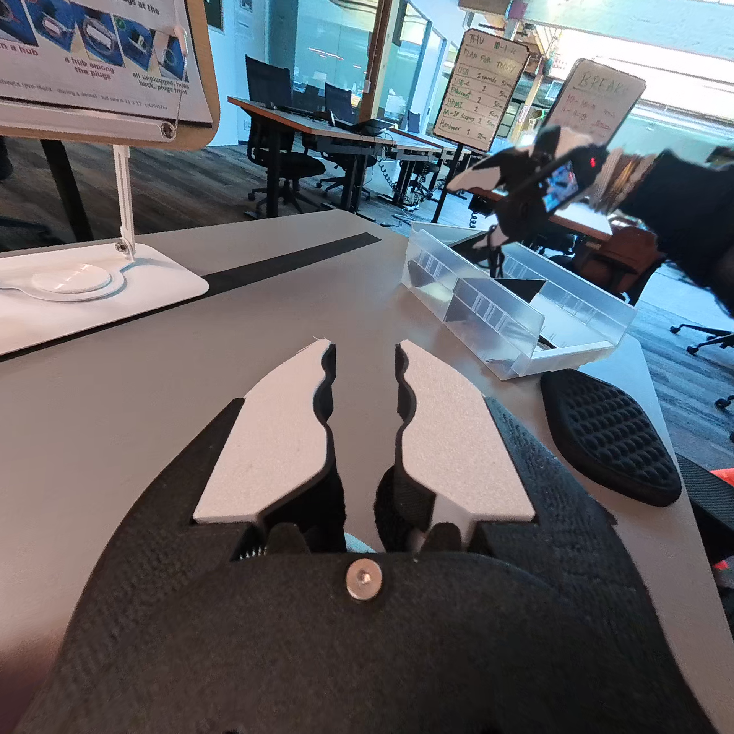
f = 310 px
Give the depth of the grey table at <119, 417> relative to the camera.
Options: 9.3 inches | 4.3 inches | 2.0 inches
9.3 inches
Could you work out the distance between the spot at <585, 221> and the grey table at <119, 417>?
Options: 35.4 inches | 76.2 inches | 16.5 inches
76.2 inches
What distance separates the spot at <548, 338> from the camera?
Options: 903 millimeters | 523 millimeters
523 millimeters
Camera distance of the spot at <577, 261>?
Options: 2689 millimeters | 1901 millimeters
1901 millimeters
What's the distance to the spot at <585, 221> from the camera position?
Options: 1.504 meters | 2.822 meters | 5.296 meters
1.504 meters
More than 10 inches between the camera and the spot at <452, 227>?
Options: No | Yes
Yes
